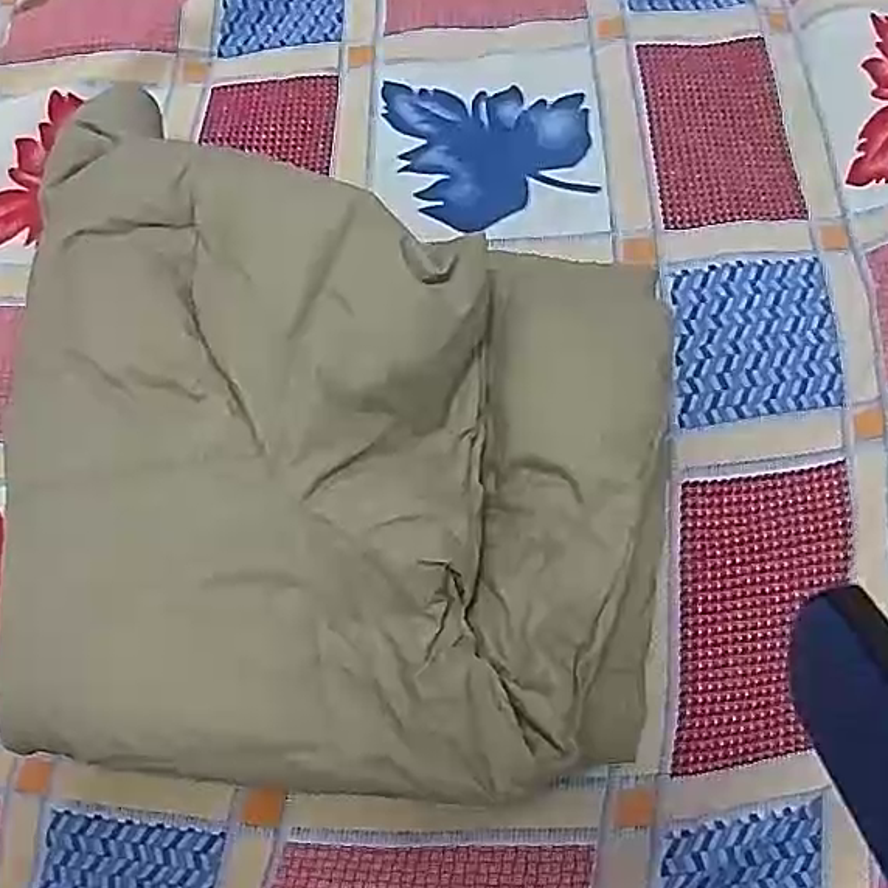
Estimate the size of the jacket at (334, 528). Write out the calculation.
Actual size: about 24.8 cm
Endpoints: (295, 794), (383, 204)
Size in pixels = sqrt((383 - 295)^2 + (794 - 204)^2) = 597 px
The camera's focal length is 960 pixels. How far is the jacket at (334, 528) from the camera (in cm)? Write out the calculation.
Depth = focal length * actual size / size in pixels = 960 * 24.8 / 597 = 39.9 cm
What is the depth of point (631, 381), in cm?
40.5
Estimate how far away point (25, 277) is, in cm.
59.0
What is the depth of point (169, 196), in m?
0.452
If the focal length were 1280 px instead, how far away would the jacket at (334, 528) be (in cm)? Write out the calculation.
Depth = focal length * actual size / size in pixels = 1280 * 24.8 / 597 = 53.2 cm
